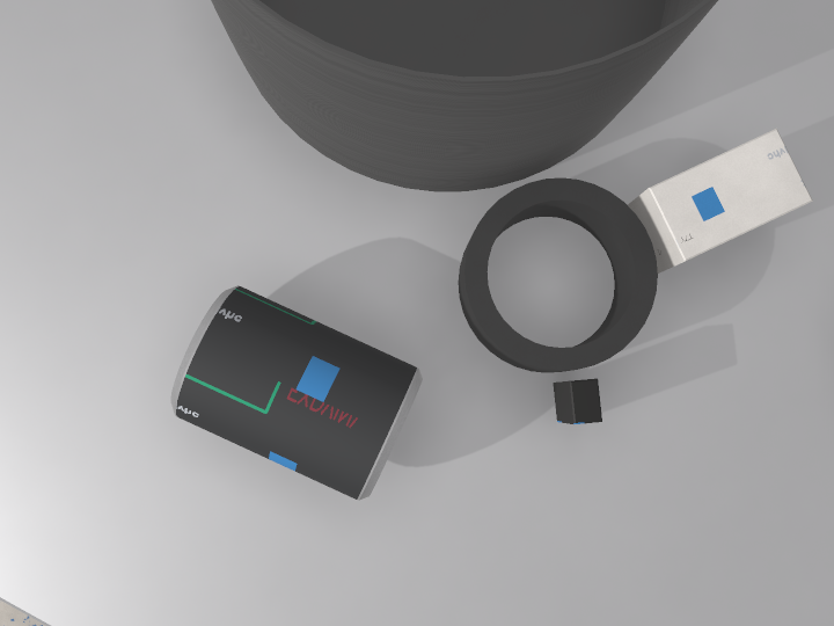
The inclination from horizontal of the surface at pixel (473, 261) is 0°.
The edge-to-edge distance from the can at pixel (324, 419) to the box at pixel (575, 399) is 0.073 meters.
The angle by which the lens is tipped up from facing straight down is 5°.
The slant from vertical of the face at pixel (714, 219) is 90°.
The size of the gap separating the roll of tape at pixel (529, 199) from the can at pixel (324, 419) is 0.038 meters.
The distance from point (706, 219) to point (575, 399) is 0.112 meters.
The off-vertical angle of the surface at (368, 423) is 88°.
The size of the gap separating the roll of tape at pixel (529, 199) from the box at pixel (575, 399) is 0.005 meters.
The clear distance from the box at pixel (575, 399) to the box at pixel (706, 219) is 0.072 meters.
